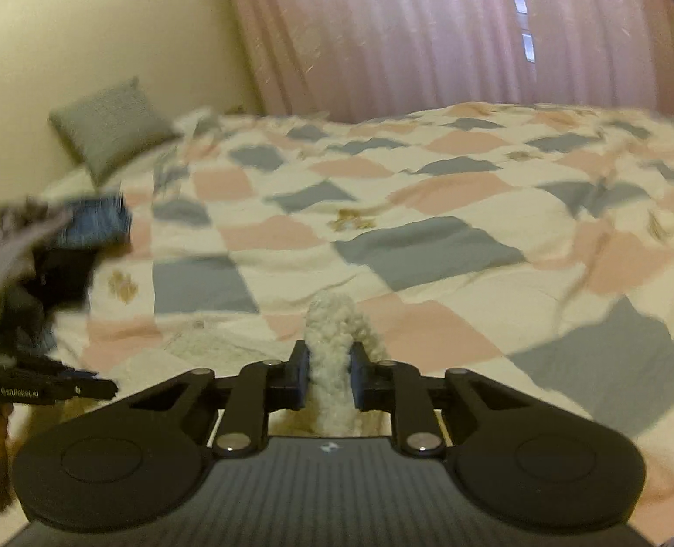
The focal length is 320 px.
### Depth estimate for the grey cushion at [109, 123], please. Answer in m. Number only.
0.894

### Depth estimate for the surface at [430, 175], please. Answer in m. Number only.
0.497

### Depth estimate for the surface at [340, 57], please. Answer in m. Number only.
1.453

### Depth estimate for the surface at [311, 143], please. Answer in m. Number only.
0.838

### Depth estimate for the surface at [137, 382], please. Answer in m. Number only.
0.264

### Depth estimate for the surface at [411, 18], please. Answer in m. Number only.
1.169

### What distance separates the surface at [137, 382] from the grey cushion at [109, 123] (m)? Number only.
1.125

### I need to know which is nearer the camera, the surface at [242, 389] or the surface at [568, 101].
surface at [242, 389]

